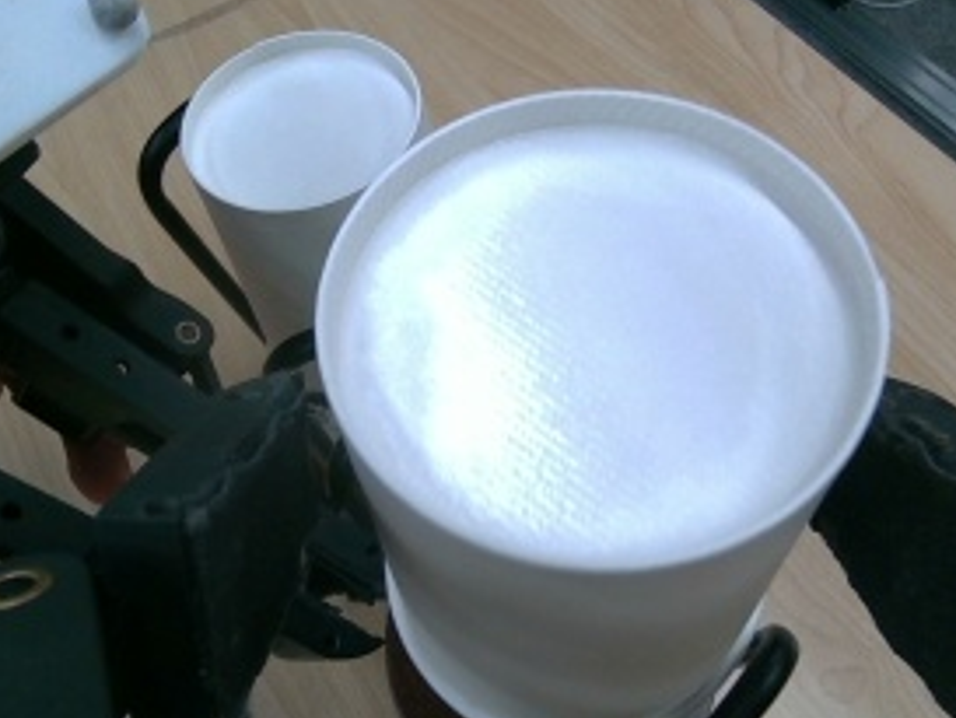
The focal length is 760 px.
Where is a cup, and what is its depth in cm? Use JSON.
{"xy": [306, 117], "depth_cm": 17.5}
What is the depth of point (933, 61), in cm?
123.3
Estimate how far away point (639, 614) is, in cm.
9.1
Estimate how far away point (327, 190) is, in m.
0.165
